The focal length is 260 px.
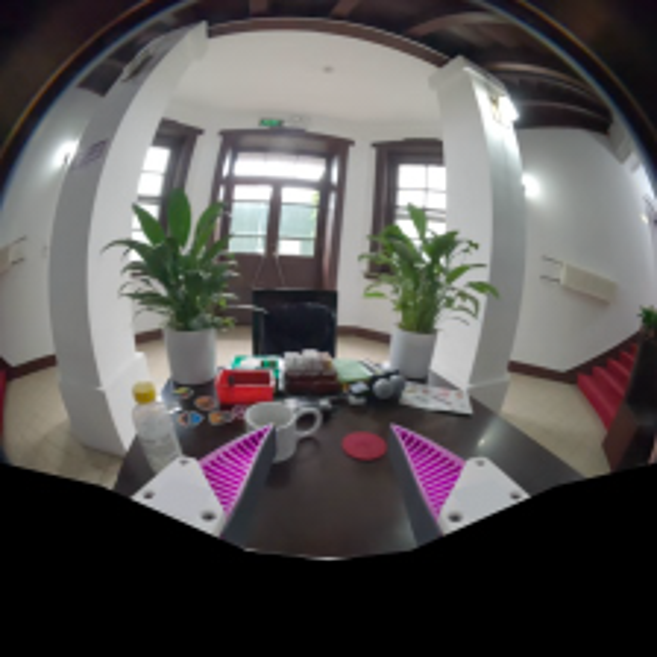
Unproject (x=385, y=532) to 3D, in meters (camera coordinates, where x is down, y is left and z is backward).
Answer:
(0.293, -0.081, -0.270)

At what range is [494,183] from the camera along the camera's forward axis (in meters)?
1.05

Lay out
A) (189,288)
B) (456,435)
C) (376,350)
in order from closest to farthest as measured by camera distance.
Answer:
(456,435) < (189,288) < (376,350)

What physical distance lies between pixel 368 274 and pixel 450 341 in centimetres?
212.7

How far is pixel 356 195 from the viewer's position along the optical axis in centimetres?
328.3

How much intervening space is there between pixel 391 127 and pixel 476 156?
102.75 inches

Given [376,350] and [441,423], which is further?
[376,350]

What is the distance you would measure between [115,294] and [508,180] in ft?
7.90

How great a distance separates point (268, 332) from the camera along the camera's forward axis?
3.829 feet

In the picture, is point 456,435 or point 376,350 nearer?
point 456,435

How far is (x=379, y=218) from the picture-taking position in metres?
3.34

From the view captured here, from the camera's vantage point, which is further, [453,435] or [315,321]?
[315,321]

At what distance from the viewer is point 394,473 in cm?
39.9

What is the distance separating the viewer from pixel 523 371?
2603 millimetres

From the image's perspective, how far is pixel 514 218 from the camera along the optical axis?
3.766 ft

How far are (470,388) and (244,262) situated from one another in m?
3.31

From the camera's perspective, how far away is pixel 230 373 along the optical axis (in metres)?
0.64

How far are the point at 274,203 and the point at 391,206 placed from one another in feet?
5.64

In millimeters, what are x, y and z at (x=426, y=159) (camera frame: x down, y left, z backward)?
(-2398, -1392, -2887)

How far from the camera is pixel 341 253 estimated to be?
348.9 centimetres

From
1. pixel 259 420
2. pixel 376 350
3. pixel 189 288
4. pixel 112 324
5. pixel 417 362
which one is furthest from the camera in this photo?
pixel 376 350

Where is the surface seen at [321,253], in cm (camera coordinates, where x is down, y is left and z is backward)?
(-109.8, 12.2, -371.3)

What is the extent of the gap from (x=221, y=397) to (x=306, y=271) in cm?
338.1
